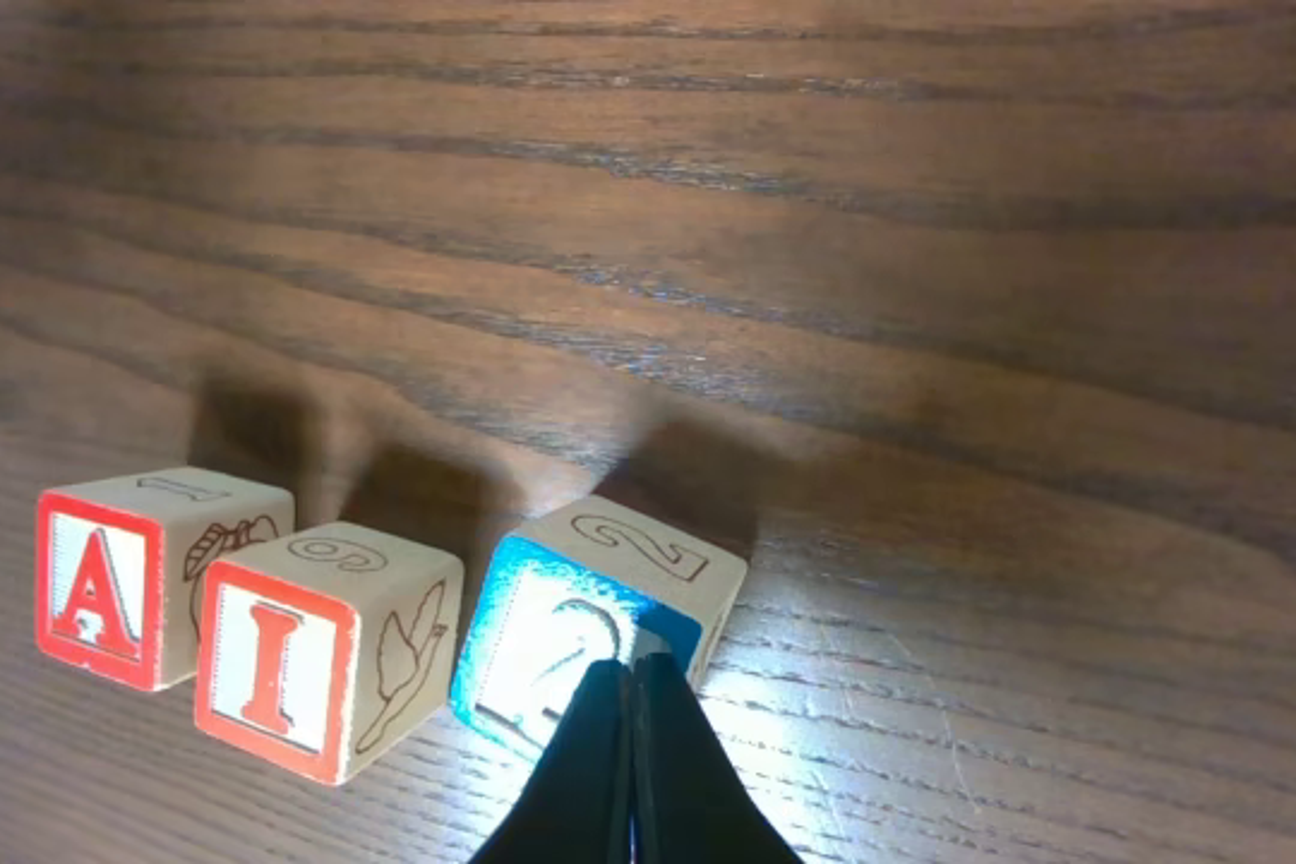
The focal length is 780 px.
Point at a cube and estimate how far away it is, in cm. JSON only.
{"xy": [135, 531], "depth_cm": 12.7}
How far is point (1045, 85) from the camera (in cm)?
10.4
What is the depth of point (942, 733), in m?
0.12
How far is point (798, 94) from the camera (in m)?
0.12
